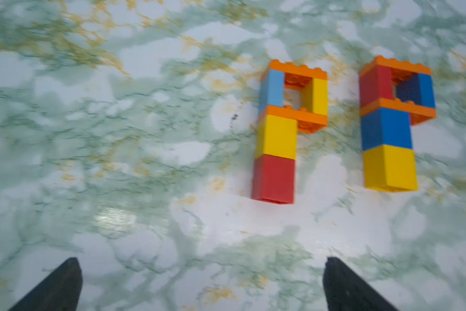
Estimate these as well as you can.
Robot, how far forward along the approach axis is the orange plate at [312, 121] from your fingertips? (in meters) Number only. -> 0.166
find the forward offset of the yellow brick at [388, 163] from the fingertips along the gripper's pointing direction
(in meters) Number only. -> 0.142
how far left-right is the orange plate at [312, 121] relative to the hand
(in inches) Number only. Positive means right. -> +4.6
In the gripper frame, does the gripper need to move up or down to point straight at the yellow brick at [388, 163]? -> down
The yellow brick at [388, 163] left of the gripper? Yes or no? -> No.
